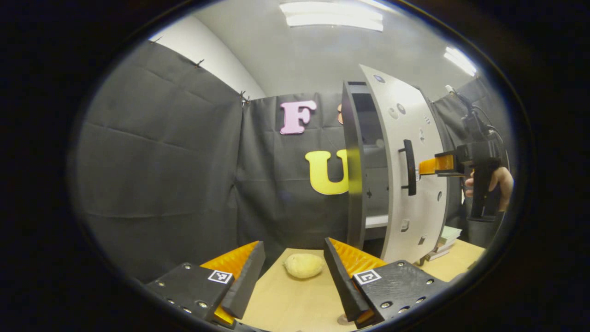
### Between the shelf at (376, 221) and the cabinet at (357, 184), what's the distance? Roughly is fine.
18 centimeters

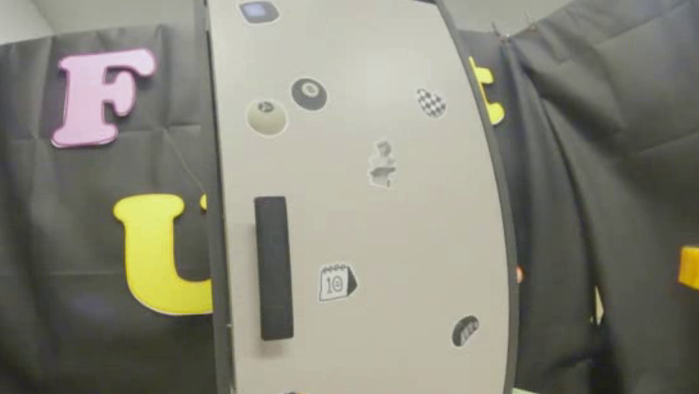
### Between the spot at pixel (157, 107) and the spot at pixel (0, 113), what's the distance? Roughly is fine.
45 centimeters

